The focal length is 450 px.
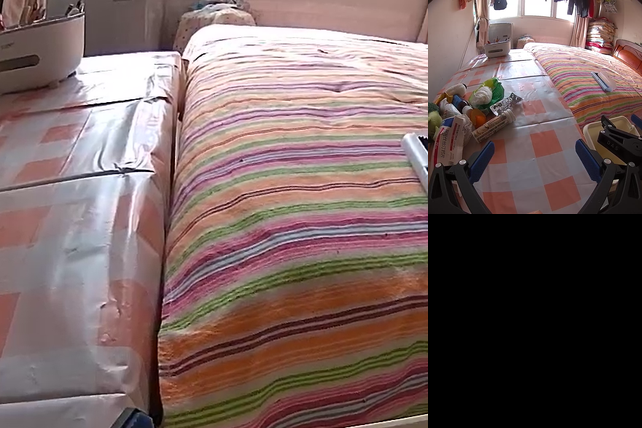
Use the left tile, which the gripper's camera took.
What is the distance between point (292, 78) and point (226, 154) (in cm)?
32.3

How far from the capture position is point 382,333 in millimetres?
237

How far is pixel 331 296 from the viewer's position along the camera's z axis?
24.8 cm

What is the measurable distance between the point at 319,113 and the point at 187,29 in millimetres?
1873

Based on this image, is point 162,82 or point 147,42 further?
point 147,42

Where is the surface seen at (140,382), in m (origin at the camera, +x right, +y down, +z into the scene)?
(-0.039, 0.081, 0.213)

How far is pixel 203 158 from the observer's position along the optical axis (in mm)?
454

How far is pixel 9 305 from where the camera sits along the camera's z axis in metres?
0.251

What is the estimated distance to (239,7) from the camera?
7.412 feet

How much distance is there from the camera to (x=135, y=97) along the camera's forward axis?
24.48 inches

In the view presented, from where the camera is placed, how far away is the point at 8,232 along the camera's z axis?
325 millimetres

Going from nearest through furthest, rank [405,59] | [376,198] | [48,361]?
[48,361], [376,198], [405,59]

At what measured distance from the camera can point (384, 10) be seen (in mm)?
2447

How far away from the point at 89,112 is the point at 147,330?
0.408 m

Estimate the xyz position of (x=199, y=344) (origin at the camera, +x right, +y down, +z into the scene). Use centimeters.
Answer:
(-1.0, 7.2, 24.6)

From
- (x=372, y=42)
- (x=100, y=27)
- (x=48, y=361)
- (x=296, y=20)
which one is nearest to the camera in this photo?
(x=48, y=361)

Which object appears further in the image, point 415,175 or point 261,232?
point 415,175

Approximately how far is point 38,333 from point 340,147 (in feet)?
1.040

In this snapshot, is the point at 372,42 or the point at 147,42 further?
the point at 147,42

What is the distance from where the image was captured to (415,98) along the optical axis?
0.611 m

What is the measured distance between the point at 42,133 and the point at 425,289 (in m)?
0.465

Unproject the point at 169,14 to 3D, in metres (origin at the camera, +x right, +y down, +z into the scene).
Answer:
(-0.315, -1.162, 2.446)

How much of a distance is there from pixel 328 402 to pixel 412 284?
89 mm
